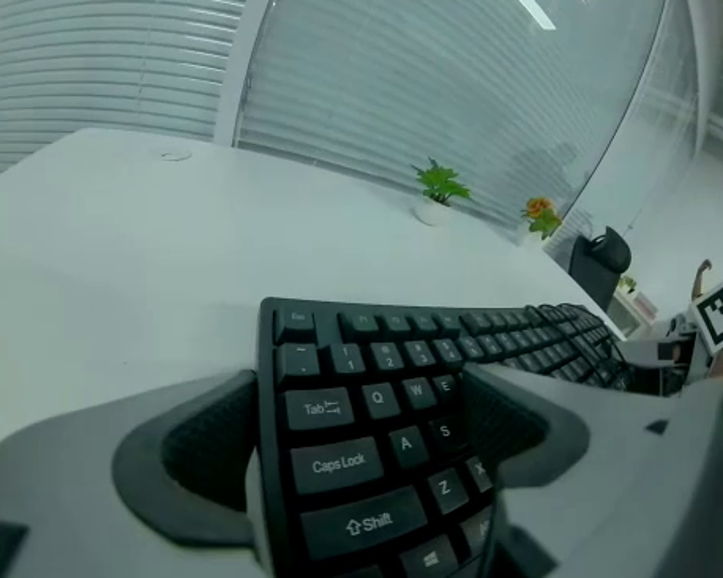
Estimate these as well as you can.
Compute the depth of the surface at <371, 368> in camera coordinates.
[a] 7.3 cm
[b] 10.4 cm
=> b
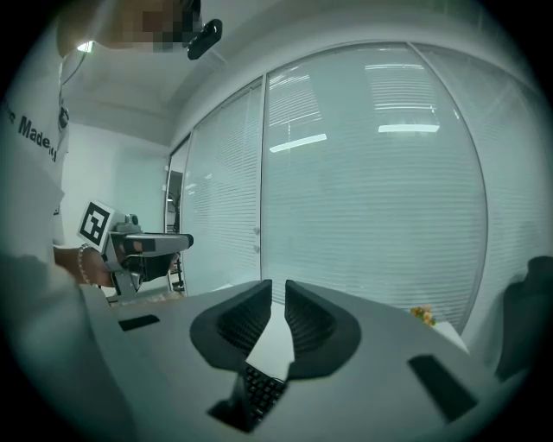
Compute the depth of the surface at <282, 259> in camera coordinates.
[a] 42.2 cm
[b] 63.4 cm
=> b
